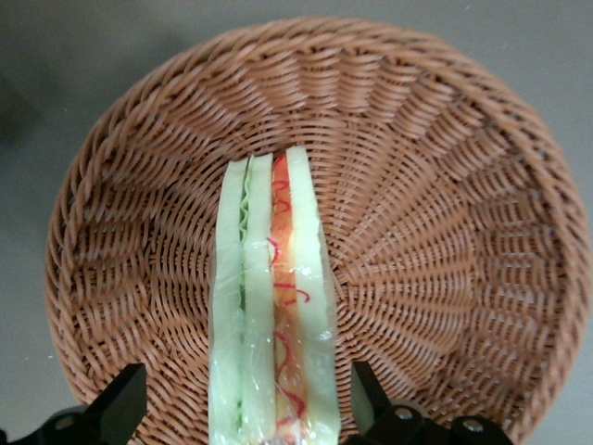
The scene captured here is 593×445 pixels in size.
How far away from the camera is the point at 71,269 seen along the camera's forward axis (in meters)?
0.19

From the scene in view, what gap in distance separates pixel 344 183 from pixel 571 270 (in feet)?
0.42

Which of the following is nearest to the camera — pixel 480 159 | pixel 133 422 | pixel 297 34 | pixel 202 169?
pixel 133 422

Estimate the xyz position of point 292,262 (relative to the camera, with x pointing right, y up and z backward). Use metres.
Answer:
(-0.003, -0.016, -0.158)

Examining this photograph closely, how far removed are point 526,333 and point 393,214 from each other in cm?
10.5

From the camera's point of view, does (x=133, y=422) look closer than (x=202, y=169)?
Yes

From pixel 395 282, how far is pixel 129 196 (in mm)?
171

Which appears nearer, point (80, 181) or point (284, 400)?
point (284, 400)

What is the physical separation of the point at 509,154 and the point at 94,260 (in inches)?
9.14

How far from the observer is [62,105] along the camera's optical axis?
0.23 meters

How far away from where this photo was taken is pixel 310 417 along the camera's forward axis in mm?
132

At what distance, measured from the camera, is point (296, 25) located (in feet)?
0.55

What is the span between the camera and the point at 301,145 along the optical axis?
8.52 inches

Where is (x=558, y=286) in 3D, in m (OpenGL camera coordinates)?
(0.141, -0.032, -0.194)

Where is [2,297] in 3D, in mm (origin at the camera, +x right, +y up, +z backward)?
(-206, -48, -248)

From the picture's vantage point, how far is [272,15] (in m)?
0.22

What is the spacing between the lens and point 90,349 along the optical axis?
0.676 ft

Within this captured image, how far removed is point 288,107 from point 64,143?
147 mm

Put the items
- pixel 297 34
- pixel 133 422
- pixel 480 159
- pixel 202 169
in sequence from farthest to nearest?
pixel 202 169, pixel 480 159, pixel 297 34, pixel 133 422

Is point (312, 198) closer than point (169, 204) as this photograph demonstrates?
Yes

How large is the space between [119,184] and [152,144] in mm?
30

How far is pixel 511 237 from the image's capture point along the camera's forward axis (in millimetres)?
210

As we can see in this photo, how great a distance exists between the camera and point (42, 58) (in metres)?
0.22
